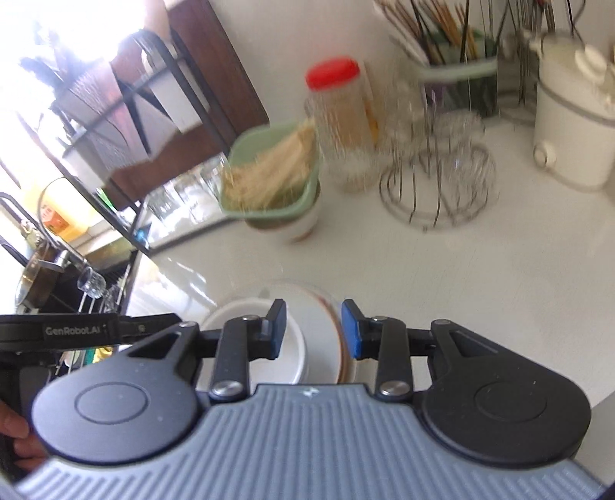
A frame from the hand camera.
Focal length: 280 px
[INFO] which nearer pixel (360,237) vs pixel (90,355): Pixel (360,237)
[INFO] nearer the camera, pixel (172,338) or pixel (424,65): Pixel (172,338)
[INFO] 3D distance between pixel (424,65) and pixel (360,237): 29.3 centimetres
[INFO] extra depth of pixel (252,214) over pixel (230,345): 26.8 centimetres
[INFO] pixel (360,28) depth from viewpoint: 39.9 centimetres
